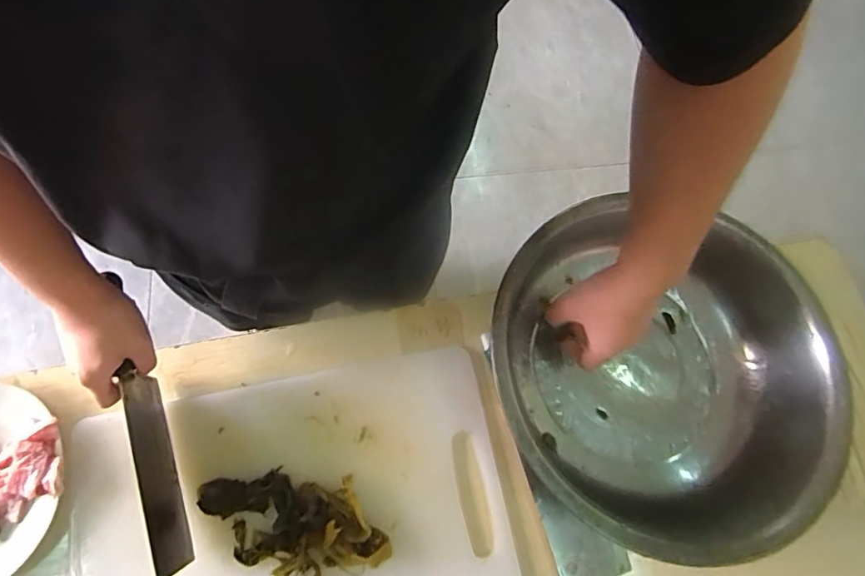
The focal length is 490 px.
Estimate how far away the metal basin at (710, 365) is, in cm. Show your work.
Edges: (624, 193), (627, 550)
True span ~ 39.0 cm
Span in pixels = sqrt((627 - 624)**2 + (550 - 193)**2) = 357 px
Depth = focal length * true span / span in pixels = 490 * 39.0 / 357 = 53.5 cm
